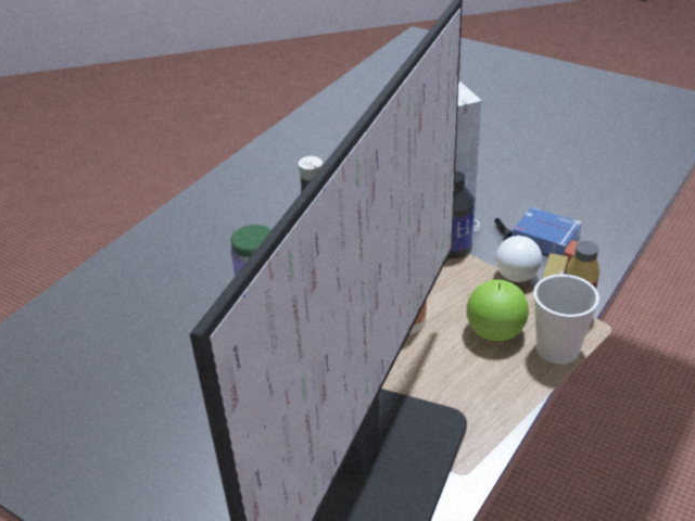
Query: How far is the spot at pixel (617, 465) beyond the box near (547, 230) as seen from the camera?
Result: about 70.0 cm
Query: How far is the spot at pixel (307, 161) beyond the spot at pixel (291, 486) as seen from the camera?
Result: about 37.5 cm
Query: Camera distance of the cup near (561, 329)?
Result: about 107.2 cm
